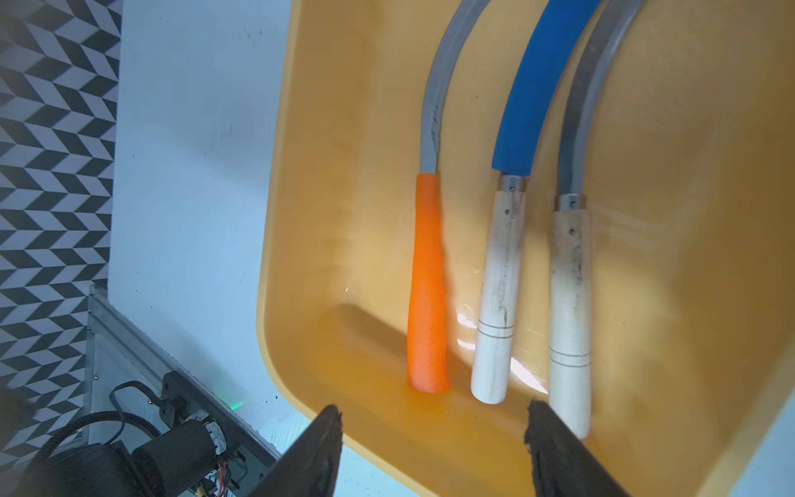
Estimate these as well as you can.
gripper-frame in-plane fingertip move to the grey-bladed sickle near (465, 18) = Right by 30 mm / up by 131 mm
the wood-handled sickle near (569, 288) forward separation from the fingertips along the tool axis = 66 mm
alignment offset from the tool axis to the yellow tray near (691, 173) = Right by 135 mm / up by 61 mm
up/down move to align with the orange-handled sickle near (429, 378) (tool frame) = Down by 70 mm
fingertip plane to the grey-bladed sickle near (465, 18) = 145 mm
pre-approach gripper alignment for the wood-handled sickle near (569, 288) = Right by 84 mm / up by 5 mm
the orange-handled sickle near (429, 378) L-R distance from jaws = Right by 12 mm
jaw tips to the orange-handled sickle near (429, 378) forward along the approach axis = 75 mm
